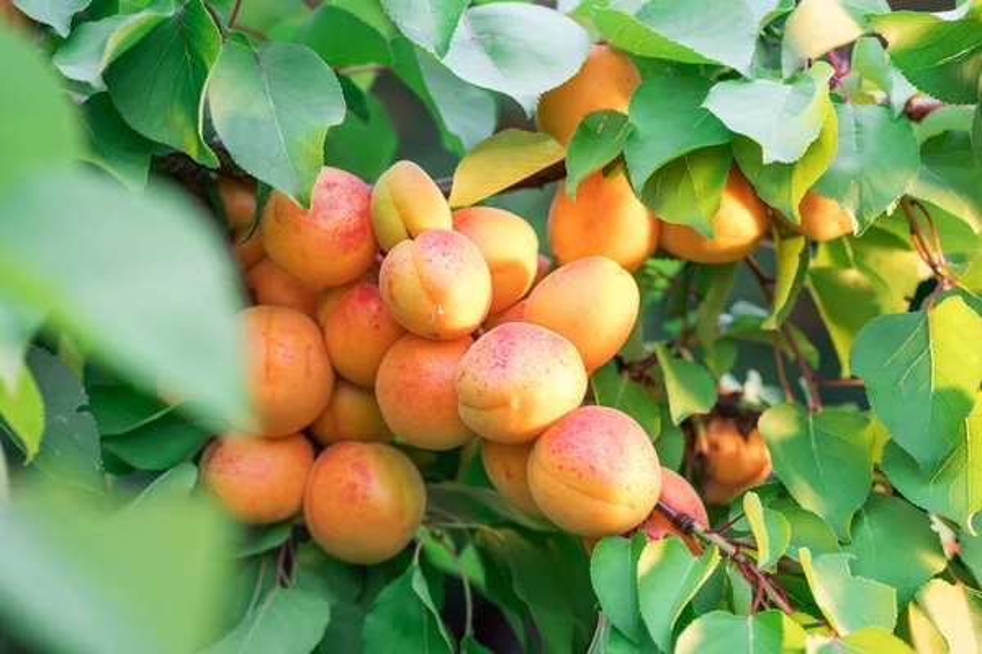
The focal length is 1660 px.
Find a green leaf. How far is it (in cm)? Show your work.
Location: (275, 113)
Opposite edges: (249, 49), (308, 205)
Span in the image = sqrt((308 - 249)**2 + (205 - 49)**2) = 167 px
Actual span ~ 6.0 cm
Distance from the camera = focal length * actual span / span in the image = 1660 * 6.0 / 167 = 59.6 cm
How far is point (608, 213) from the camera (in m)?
0.645
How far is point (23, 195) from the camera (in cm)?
31.4
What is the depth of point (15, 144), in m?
0.311
